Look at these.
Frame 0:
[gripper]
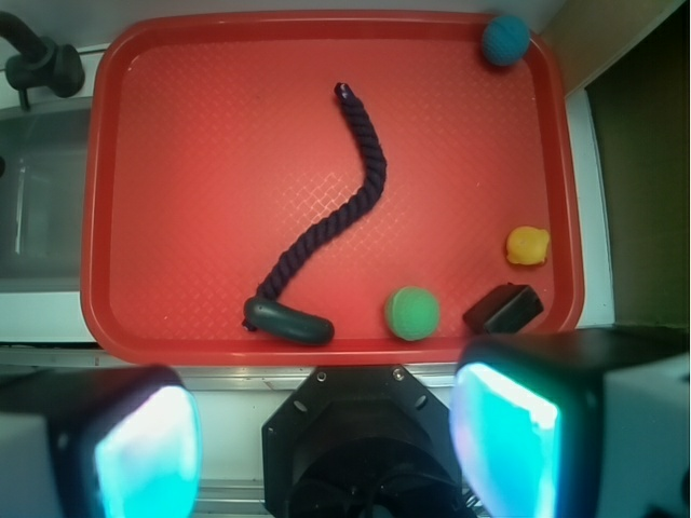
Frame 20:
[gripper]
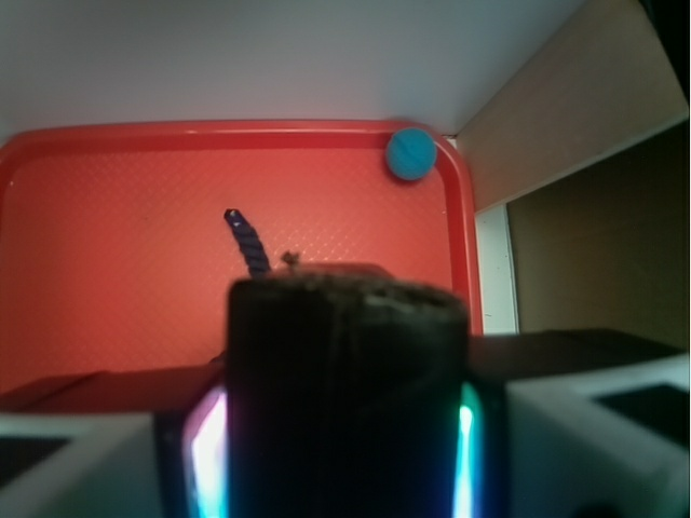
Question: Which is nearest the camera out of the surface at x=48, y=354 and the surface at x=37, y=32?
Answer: surface at x=37, y=32

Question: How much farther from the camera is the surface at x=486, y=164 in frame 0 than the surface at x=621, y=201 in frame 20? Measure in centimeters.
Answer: 10.4

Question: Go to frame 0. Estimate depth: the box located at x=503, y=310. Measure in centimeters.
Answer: 24.6

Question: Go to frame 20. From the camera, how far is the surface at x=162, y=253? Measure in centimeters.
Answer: 27.4

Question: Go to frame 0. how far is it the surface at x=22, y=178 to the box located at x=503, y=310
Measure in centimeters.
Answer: 42.0

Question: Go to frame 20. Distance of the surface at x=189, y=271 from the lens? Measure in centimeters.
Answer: 27.5

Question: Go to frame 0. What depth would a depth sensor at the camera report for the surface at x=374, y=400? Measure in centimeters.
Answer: 25.8

